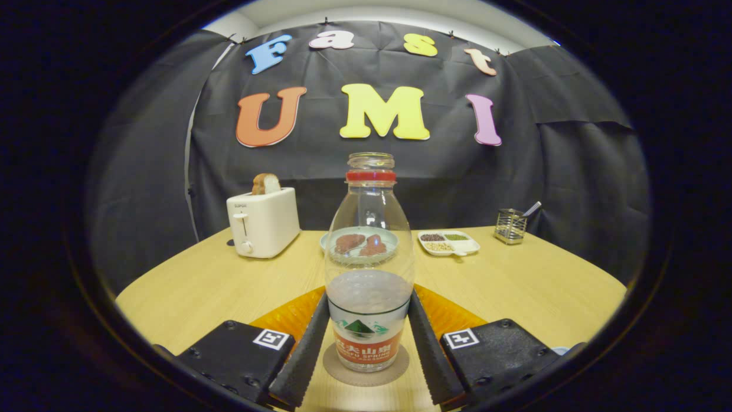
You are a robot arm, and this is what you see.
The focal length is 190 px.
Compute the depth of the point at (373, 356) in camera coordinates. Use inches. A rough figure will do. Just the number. 4
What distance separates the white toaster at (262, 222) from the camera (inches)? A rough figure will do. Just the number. 15
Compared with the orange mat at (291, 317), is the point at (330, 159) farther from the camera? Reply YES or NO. YES
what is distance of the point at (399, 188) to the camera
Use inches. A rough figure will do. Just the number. 27
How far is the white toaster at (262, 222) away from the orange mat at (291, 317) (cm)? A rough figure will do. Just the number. 35
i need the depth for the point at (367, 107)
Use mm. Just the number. 657
